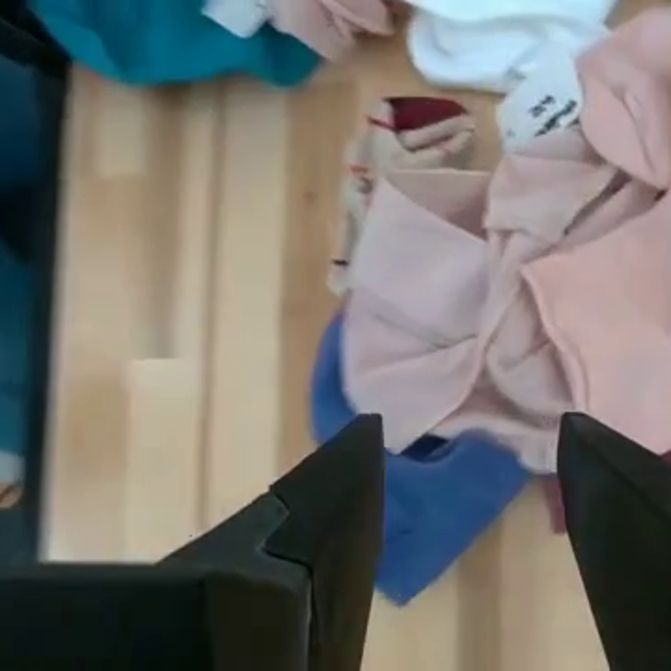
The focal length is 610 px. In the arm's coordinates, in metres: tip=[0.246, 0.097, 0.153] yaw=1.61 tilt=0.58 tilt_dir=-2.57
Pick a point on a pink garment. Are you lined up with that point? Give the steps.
Pink garment: pixel (560, 291)
Going straight down, the gripper lands at: (549, 429)
Offset right in the image ≈ 0.009 m
Offset up in the image ≈ 0.048 m
Image right, in the arm's axes = (cos(yaw), sin(yaw)) = (cos(1.61), sin(1.61)) = (-0.039, 0.999)
Image up, in the arm's axes = (-sin(yaw), cos(yaw)) = (-0.999, -0.039)
Move = offset right * image right + offset up * image up = 0.009 * (-0.039, 0.999) + 0.048 * (-0.999, -0.039) = (-0.048, 0.007) m
Target = tip + move = (0.246, 0.097) + (-0.048, 0.007) = (0.198, 0.104) m
Length of the move = sqrt((-0.048)^2 + 0.007^2) = 0.049 m
Lined up (within 0.02 m)? 0.049 >= 0.02, so no
